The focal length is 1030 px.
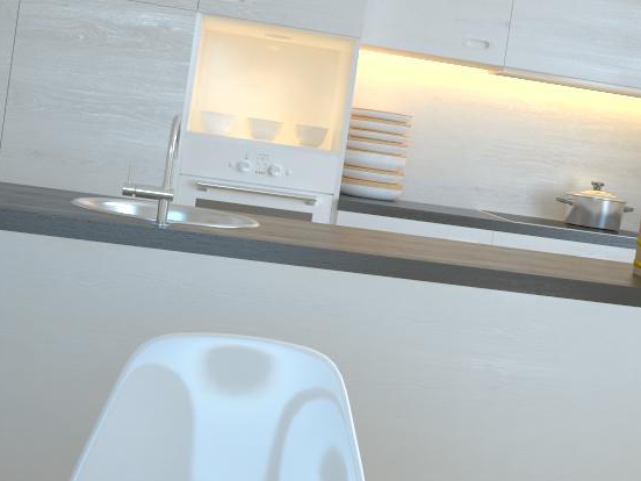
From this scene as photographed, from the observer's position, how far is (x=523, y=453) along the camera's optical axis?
2.08m

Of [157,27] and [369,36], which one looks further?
[369,36]

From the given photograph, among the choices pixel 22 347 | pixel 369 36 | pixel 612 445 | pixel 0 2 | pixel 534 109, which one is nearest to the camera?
pixel 22 347

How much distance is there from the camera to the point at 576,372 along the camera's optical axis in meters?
2.07

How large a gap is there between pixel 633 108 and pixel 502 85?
2.01 ft

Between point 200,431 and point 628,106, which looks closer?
point 200,431

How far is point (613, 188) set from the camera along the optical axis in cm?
450

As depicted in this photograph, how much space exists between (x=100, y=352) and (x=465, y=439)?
2.39ft

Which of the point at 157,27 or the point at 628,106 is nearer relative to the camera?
the point at 157,27

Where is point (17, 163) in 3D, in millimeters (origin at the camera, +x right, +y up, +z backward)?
(-1053, 274, -3685)

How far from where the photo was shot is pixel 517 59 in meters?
4.00

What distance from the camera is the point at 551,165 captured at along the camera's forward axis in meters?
4.46

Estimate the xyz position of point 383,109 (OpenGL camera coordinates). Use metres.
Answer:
(0.27, 0.56, -4.37)

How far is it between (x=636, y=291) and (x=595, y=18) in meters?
2.24

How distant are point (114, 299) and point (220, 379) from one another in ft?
2.38

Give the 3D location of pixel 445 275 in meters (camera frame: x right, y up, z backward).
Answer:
(0.25, -0.07, -2.02)

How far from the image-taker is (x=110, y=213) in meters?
2.11

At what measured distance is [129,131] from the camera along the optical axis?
12.2 feet

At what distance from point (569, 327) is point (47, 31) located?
234 cm

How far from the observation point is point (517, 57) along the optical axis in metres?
4.00

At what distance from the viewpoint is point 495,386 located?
2054mm

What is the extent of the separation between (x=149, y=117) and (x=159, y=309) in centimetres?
184

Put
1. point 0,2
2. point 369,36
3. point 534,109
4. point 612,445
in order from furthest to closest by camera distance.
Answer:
1. point 534,109
2. point 369,36
3. point 0,2
4. point 612,445
